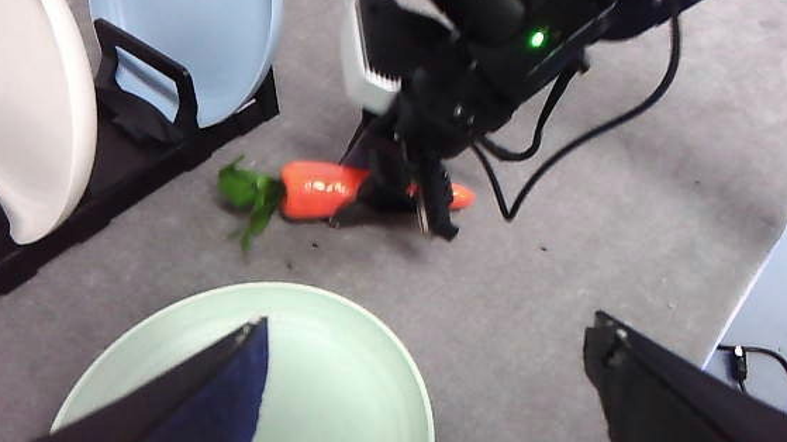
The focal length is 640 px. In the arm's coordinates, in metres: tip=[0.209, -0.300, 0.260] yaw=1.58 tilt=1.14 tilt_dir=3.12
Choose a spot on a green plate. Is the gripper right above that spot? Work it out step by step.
Green plate: at (342, 431)
Where the gripper would land: below the picture
Offset right in the picture ~ -0.036 m
Offset up in the picture ~ 0.094 m
Picture right, in the arm's axes = (cos(yaw), sin(yaw)) = (cos(1.58), sin(1.58)) = (-0.009, 1.000)
Picture up, in the arm's axes = (-sin(yaw), cos(yaw)) = (-1.000, -0.009)
Move = offset right * picture right + offset up * picture up = -0.036 * (-0.009, 1.000) + 0.094 * (-1.000, -0.009) = (-0.094, -0.037) m
Goal = tip + move = (0.209, -0.300) + (-0.094, -0.037) = (0.115, -0.337) m
Distance to move = sqrt((-0.094)**2 + (-0.037)**2) = 0.101 m
Lined up (within 0.02 m)? 0.101 >= 0.02, so no
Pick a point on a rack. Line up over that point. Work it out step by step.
Rack: at (152, 137)
Where the gripper would land: below the picture
Offset right in the picture ~ -0.200 m
Offset up in the picture ~ 0.315 m
Picture right, in the arm's axes = (cos(yaw), sin(yaw)) = (cos(1.58), sin(1.58)) = (-0.009, 1.000)
Picture up, in the arm's axes = (-sin(yaw), cos(yaw)) = (-1.000, -0.009)
Move = offset right * picture right + offset up * picture up = -0.200 * (-0.009, 1.000) + 0.315 * (-1.000, -0.009) = (-0.313, -0.203) m
Goal = tip + move = (0.209, -0.300) + (-0.313, -0.203) = (-0.104, -0.503) m
Distance to move = sqrt((-0.313)**2 + (-0.203)**2) = 0.373 m
Lined up before moving (within 0.02 m)? 0.373 >= 0.02, so no
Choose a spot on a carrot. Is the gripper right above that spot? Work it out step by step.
Carrot: at (321, 187)
Where the gripper would land: below the picture
Offset right in the picture ~ -0.064 m
Offset up in the picture ~ 0.256 m
Picture right, in the arm's axes = (cos(yaw), sin(yaw)) = (cos(1.58), sin(1.58)) = (-0.009, 1.000)
Picture up, in the arm's axes = (-sin(yaw), cos(yaw)) = (-1.000, -0.009)
Move = offset right * picture right + offset up * picture up = -0.064 * (-0.009, 1.000) + 0.256 * (-1.000, -0.009) = (-0.255, -0.066) m
Goal = tip + move = (0.209, -0.300) + (-0.255, -0.066) = (-0.046, -0.366) m
Distance to move = sqrt((-0.255)**2 + (-0.066)**2) = 0.263 m
Lined up (within 0.02 m)? 0.263 >= 0.02, so no
